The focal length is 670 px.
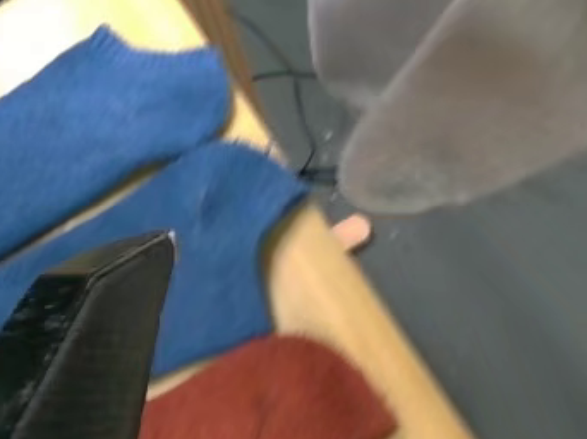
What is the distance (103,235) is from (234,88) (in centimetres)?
9.7

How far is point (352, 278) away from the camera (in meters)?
0.287

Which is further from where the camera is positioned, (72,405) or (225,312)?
(225,312)

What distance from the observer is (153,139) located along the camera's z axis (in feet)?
1.066

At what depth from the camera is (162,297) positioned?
0.336 feet

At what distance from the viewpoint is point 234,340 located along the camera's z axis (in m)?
0.276

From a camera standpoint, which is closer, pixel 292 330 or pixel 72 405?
pixel 72 405

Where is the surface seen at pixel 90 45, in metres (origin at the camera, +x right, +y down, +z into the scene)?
(-0.106, -0.091, 0.356)

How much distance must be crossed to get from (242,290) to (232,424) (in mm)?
53

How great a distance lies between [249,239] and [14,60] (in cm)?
17.6

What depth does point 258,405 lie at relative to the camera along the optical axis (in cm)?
26.3

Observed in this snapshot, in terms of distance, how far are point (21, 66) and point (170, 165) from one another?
0.374 ft

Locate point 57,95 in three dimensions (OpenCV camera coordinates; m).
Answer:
(-0.119, -0.063, 0.347)

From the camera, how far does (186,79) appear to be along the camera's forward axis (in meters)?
0.335

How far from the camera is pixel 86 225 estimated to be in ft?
1.027

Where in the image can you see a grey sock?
[532, 74]

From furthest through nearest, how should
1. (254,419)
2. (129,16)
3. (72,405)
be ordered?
(129,16) → (254,419) → (72,405)

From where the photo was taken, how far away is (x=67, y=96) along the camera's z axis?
34.6cm
